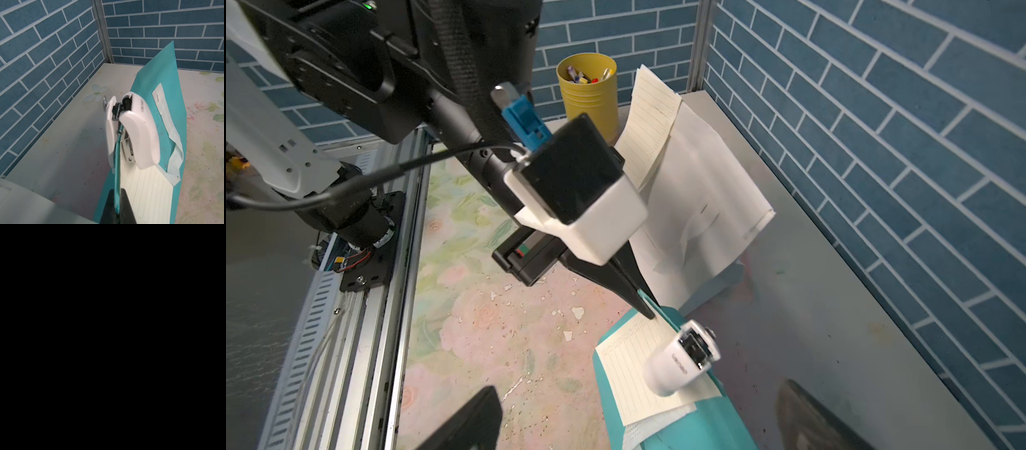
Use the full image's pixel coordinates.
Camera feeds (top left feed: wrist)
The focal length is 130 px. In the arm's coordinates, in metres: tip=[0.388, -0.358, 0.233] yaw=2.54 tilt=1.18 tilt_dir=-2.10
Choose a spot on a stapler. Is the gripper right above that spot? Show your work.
Stapler: pixel (138, 132)
Spot straight below the gripper: (117, 190)
Error right in the image ≈ 0.021 m
Error up in the image ≈ 0.031 m
Image right, in the arm's axes = (cos(yaw), sin(yaw)) = (cos(2.54), sin(2.54)) = (-0.824, 0.566)
Image up, in the arm's axes = (-sin(yaw), cos(yaw)) = (-0.566, -0.824)
Move = error right × image right + error up × image up = 0.021 × (-0.824, 0.566) + 0.031 × (-0.566, -0.824) = (-0.035, -0.014) m
New position = tip + move = (0.388, -0.358) + (-0.035, -0.014) = (0.353, -0.372) m
Length of the move = √((-0.035)² + (-0.014)²) = 0.038 m
Lined up (within 0.02 m)? 0.038 ≥ 0.02, so no
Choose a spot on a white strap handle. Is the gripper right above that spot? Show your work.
White strap handle: pixel (163, 108)
Spot straight below the gripper: (117, 190)
Error right in the image ≈ 0.065 m
Error up in the image ≈ 0.116 m
Image right, in the arm's axes = (cos(yaw), sin(yaw)) = (cos(2.54), sin(2.54)) = (-0.824, 0.566)
Image up, in the arm's axes = (-sin(yaw), cos(yaw)) = (-0.566, -0.824)
Move = error right × image right + error up × image up = 0.065 × (-0.824, 0.566) + 0.116 × (-0.566, -0.824) = (-0.119, -0.059) m
New position = tip + move = (0.388, -0.358) + (-0.119, -0.059) = (0.269, -0.417) m
Length of the move = √((-0.119)² + (-0.059)²) = 0.133 m
Lined up (within 0.02 m)? 0.133 ≥ 0.02, so no
